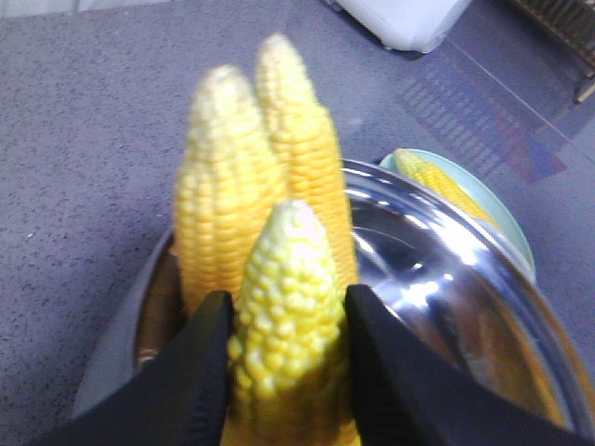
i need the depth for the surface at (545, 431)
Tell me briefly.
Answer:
Its depth is about 64 millimetres.
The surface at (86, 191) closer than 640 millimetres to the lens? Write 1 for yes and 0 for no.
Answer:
1
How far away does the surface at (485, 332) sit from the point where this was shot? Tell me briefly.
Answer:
The surface at (485, 332) sits about 279 millimetres away.
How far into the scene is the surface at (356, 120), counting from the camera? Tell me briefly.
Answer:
That's 572 millimetres.
